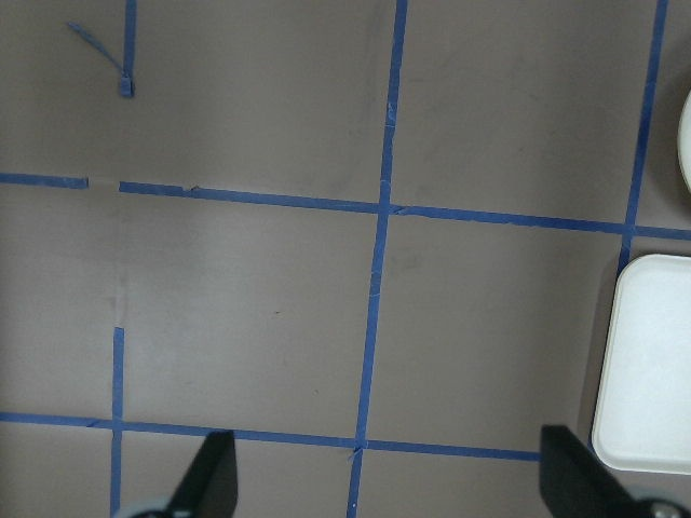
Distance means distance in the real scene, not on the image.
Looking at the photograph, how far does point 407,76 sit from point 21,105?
36.0 cm

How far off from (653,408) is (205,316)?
1.521 feet

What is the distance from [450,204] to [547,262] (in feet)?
0.368

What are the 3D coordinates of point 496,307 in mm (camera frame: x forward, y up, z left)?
(493, -51, -142)

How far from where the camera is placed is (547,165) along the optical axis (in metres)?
0.475

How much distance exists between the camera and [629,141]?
472 millimetres

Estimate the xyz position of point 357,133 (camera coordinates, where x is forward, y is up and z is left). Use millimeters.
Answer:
(468, 115, -5)

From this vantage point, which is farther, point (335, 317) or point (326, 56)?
point (335, 317)

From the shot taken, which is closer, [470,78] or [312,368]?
[470,78]

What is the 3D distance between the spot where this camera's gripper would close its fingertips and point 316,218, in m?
0.336

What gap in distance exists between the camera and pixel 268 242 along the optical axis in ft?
1.580

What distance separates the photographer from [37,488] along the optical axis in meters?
0.516

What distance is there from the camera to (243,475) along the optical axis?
51.6 cm

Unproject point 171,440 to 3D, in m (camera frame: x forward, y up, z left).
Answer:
(0.510, -0.190, 0.185)

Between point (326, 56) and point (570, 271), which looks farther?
point (570, 271)

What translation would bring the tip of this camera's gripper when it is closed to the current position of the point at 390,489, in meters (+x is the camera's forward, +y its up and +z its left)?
(0.360, -0.184, -0.029)

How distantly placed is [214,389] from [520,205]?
13.89 inches

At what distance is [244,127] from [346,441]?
0.328 m

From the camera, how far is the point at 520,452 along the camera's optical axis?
51.5 centimetres

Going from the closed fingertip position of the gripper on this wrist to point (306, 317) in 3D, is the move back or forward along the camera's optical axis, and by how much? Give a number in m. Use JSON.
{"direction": "forward", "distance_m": 0.333}

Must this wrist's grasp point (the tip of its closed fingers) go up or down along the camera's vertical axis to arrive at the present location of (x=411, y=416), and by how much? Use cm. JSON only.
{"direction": "down", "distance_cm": 10.4}

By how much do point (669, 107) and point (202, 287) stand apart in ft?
1.568

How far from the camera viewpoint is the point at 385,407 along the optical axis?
1.663 ft

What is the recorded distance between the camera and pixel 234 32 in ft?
1.492

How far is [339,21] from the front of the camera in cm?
45.4
